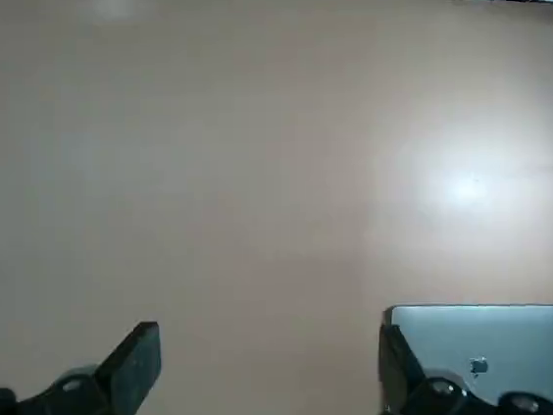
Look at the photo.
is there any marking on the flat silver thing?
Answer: yeah, there's a small dark logo on it.
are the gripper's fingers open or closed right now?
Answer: wide open
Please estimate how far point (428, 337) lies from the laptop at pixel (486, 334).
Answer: 9.9 cm
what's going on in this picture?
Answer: a black gripper is over a shiny beige surface with a bright light reflection, and a flat silver thing that looks like a laptop sits in the bottom right corner.
